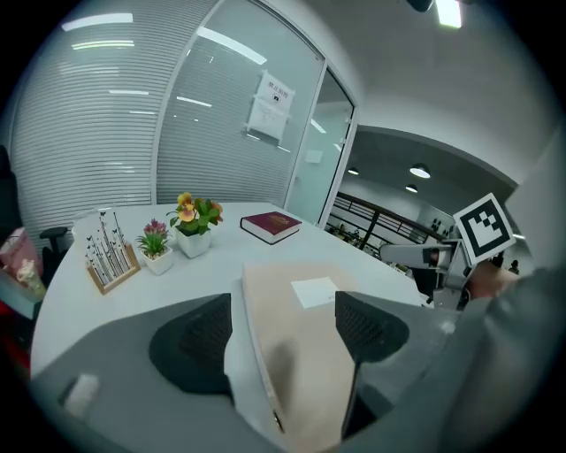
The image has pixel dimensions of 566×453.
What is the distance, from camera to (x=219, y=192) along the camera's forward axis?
2.854ft

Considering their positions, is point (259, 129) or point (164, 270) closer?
point (164, 270)

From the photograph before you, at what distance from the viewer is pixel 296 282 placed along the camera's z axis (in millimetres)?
222

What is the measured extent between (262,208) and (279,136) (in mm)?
640

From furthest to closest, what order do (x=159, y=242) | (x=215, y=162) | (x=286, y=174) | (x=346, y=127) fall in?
(x=346, y=127)
(x=286, y=174)
(x=215, y=162)
(x=159, y=242)

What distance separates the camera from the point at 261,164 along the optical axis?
0.977 meters

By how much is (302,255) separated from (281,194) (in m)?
0.938

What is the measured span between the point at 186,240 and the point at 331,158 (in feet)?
6.506

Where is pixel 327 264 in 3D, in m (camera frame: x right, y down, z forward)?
(0.103, 0.084, 0.303)

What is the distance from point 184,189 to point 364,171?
5850mm

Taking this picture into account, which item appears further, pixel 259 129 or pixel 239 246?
pixel 259 129

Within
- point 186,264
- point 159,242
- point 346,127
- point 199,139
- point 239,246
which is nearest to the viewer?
point 159,242

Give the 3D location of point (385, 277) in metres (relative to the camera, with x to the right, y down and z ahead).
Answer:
(0.370, 0.179, 0.406)

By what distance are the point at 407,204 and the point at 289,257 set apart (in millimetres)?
5988

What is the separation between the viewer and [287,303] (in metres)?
0.177

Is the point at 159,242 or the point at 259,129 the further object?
the point at 259,129

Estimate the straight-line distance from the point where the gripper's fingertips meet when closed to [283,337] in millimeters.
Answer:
75

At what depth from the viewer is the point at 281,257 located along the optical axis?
0.385 m

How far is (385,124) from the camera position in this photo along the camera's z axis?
1309mm

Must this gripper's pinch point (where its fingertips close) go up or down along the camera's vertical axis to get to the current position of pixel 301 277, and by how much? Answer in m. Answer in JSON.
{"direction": "down", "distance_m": 0.037}

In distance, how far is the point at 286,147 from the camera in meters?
1.043

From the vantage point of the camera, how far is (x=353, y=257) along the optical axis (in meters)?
0.502

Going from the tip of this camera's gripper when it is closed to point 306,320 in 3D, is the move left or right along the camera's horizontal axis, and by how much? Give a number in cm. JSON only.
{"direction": "right", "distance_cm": 2.2}

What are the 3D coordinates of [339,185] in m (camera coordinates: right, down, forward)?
(0.822, -0.647, 1.859)

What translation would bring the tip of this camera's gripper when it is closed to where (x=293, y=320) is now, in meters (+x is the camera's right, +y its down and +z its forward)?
(0.004, 0.066, 0.043)

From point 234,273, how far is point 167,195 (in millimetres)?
752

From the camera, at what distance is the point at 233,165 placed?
2.765 ft
